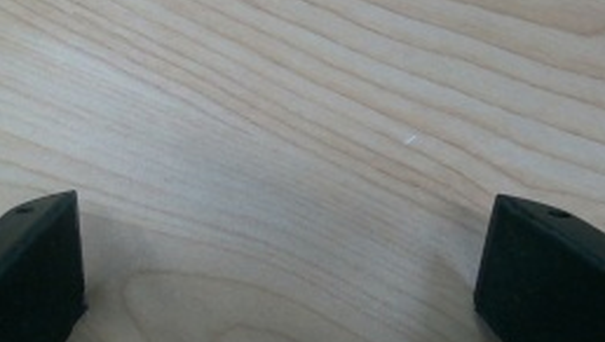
### Camera distance of the surface at (488, 55)?
a. 14.3 cm
b. 21.8 cm
a

### how far away is the surface at (331, 226) from the camera in this shot
a. 6.3 cm
b. 11.2 cm
b

### The surface at (80, 188): more than 18 cm from the lens or not?
a. Yes
b. No
b

